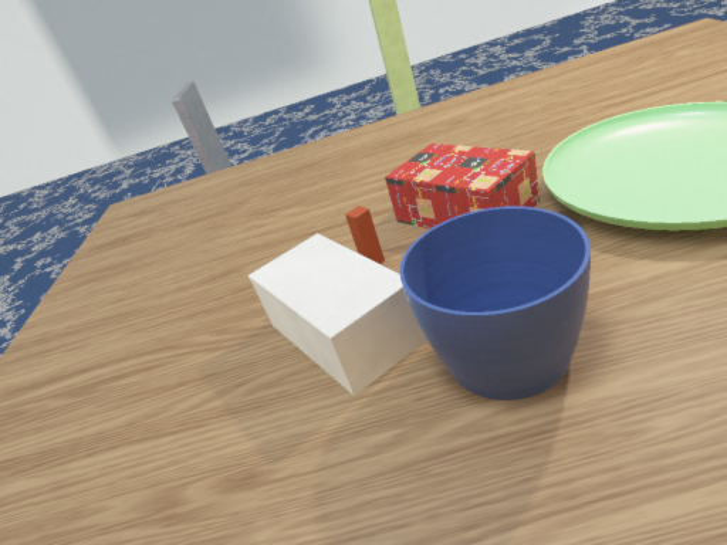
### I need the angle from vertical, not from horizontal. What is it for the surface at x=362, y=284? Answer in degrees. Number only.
90

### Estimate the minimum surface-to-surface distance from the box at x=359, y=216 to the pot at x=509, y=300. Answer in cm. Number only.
14

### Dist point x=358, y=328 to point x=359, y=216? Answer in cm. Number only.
17

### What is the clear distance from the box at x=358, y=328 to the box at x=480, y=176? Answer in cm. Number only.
13

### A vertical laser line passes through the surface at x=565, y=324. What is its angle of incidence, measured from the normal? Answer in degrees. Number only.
83

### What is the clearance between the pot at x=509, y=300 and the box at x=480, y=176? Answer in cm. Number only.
10

